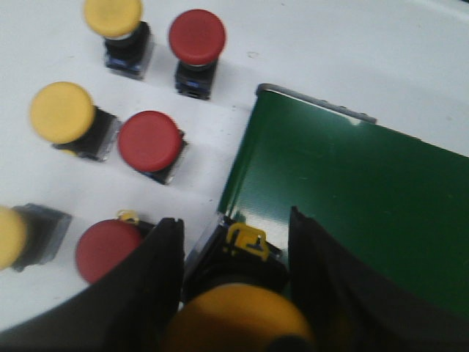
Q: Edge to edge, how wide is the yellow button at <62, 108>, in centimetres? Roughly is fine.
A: My estimate is 4 centimetres.
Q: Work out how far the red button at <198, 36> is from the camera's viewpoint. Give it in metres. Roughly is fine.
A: It's about 0.23 metres away.
